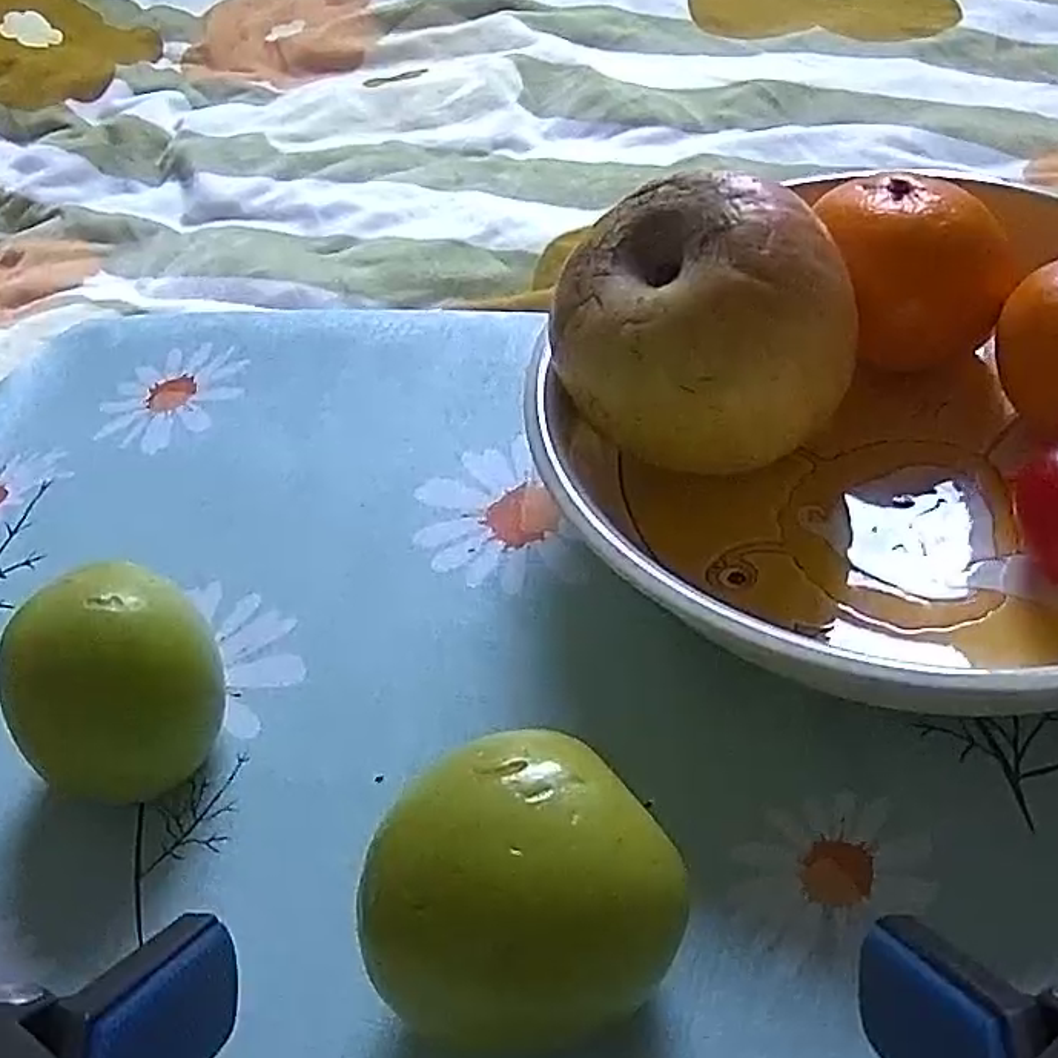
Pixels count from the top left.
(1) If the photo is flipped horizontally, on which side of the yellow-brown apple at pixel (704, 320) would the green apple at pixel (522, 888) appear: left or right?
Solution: right
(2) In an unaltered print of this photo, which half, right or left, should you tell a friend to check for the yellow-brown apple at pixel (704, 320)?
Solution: right
